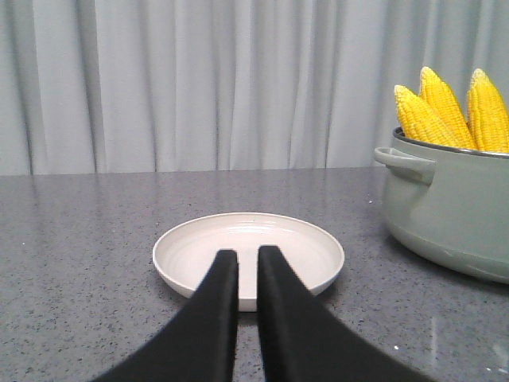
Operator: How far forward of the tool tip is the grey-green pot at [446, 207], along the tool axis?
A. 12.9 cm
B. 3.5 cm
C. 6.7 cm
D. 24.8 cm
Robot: D
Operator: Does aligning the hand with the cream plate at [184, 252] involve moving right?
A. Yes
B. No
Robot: B
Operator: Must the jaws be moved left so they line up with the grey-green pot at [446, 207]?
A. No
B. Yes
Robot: A
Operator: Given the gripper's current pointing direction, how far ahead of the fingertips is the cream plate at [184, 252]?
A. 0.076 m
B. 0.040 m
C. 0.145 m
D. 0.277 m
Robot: D
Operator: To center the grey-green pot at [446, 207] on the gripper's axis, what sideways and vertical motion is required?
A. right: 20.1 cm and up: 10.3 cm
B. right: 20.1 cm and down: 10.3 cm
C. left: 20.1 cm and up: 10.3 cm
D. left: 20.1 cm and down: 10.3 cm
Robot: B
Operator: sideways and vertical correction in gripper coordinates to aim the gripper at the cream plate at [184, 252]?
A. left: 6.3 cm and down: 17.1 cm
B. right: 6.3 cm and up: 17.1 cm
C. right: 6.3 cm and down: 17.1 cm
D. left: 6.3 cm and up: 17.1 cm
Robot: A
